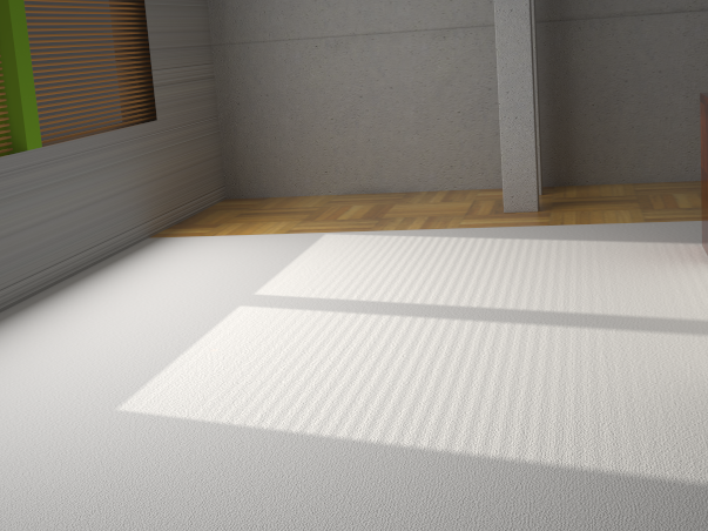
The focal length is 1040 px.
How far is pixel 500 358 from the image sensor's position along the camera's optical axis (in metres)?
3.44

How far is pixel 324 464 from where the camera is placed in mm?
2705

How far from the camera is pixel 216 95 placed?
7.28 metres

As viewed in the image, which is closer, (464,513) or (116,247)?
(464,513)

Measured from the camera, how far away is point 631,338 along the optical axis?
11.6 ft

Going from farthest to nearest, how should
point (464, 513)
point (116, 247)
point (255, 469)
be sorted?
1. point (116, 247)
2. point (255, 469)
3. point (464, 513)

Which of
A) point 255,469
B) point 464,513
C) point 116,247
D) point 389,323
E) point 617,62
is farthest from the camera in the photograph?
point 617,62

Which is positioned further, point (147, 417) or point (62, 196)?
point (62, 196)

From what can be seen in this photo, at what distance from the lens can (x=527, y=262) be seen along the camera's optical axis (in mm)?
4785

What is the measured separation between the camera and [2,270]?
181 inches

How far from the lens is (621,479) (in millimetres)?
2485

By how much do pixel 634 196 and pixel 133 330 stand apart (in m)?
3.46

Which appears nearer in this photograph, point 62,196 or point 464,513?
point 464,513

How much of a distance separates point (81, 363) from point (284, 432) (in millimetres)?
1123

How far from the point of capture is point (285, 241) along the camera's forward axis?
571cm

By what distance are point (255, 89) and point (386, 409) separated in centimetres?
453

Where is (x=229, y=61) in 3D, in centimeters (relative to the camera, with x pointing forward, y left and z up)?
(720, 87, 142)

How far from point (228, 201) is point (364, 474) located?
4881mm

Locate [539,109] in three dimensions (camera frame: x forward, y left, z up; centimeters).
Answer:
(665, -120, 101)

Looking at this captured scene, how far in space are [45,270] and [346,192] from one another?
2.74 meters

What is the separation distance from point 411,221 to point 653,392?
10.2ft

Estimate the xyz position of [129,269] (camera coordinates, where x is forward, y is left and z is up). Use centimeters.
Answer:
(528, 113, -2)

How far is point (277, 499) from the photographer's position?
252 cm
